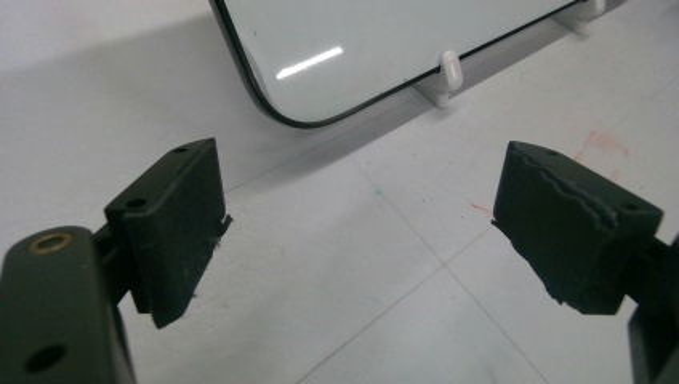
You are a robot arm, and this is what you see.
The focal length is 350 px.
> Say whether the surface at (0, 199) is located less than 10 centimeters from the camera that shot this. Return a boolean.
false
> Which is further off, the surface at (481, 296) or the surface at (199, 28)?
the surface at (199, 28)
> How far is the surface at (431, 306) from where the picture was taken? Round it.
approx. 16 centimeters
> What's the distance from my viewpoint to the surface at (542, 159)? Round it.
approx. 9 centimeters
